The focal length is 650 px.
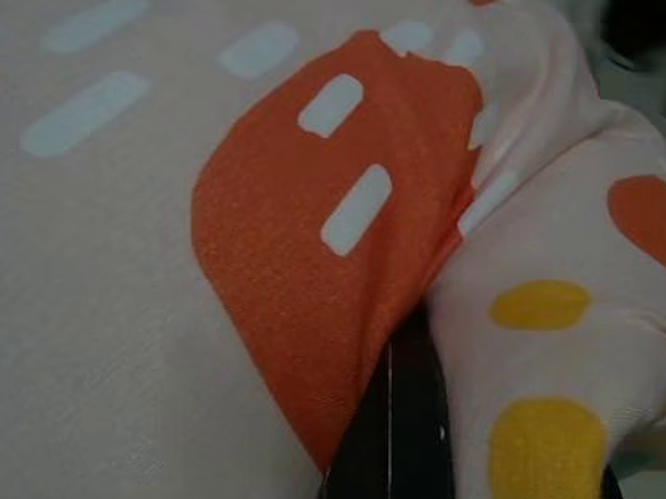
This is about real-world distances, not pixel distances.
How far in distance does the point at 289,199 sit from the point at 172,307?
0.022m

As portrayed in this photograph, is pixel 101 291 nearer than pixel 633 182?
Yes

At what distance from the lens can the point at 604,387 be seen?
6.6 centimetres

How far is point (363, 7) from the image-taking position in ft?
0.414

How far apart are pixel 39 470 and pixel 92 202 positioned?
0.033 metres

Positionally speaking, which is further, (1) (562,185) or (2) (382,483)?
(1) (562,185)

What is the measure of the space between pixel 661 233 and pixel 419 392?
0.191ft

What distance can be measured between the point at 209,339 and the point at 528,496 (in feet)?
0.133

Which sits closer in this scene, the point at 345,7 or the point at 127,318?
the point at 127,318

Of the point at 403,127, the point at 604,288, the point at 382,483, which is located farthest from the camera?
the point at 403,127

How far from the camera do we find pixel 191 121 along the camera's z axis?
96mm

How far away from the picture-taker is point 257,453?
0.077 m

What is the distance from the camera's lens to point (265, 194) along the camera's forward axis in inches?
3.54

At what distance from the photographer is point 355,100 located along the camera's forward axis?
0.106 m

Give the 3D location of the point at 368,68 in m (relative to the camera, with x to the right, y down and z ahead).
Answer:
(0.006, -0.032, 0.113)

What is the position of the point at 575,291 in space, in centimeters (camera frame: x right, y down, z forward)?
(3.3, 0.6, 8.5)

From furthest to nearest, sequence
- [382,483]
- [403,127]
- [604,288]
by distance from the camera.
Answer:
[403,127], [604,288], [382,483]

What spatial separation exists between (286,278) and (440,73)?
5.5 centimetres

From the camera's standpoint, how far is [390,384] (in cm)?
7.5

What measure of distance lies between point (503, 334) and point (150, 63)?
66mm

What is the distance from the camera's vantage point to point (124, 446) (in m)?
0.074

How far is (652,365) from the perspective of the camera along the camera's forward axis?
72 millimetres

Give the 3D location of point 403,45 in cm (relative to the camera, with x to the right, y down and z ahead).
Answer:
(1.3, -3.8, 12.0)
